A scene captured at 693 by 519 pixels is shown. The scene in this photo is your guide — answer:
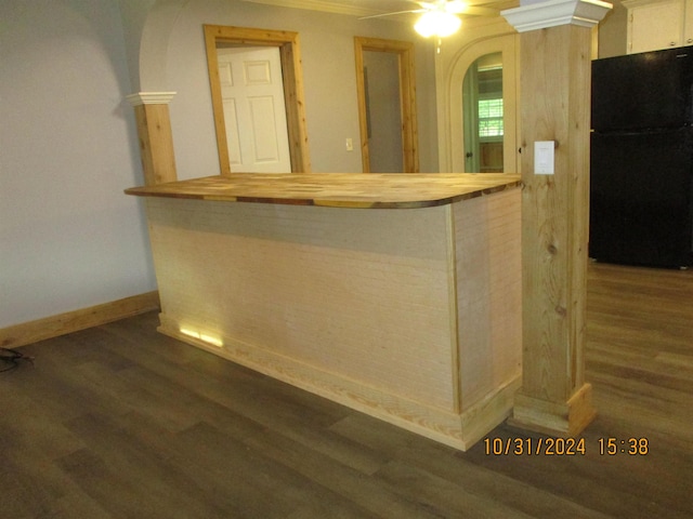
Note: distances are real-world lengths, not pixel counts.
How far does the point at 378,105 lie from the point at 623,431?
4.82 meters

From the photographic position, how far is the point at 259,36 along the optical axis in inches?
187

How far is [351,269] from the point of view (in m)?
2.52

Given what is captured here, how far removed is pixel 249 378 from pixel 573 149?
1938 millimetres

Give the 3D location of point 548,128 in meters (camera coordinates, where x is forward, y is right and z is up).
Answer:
(2.04, 0.72, 0.47)

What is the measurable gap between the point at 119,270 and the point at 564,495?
3432 millimetres

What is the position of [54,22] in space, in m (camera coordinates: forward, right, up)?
(3.78, -1.91, 1.56)

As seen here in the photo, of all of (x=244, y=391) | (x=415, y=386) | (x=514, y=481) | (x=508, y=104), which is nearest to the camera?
(x=514, y=481)

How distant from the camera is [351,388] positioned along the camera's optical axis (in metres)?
2.66

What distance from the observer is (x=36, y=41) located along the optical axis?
371 centimetres

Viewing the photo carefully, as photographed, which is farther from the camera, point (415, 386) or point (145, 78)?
point (145, 78)

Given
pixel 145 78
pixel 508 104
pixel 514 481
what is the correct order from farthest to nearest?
pixel 508 104 > pixel 145 78 > pixel 514 481

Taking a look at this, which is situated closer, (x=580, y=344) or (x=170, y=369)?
(x=580, y=344)

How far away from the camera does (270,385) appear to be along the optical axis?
2.94m

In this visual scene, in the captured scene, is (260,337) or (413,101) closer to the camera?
(260,337)

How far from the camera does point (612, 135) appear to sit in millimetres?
4520

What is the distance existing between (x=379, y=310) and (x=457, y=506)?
84 centimetres

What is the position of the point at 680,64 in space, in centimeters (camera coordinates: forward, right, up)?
(410, 237, 139)

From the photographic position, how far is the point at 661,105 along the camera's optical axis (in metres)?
4.23

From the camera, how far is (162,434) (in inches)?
99.6

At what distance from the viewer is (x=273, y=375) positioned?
3.03 m

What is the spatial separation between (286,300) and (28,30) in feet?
8.25

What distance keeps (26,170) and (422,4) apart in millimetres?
2779
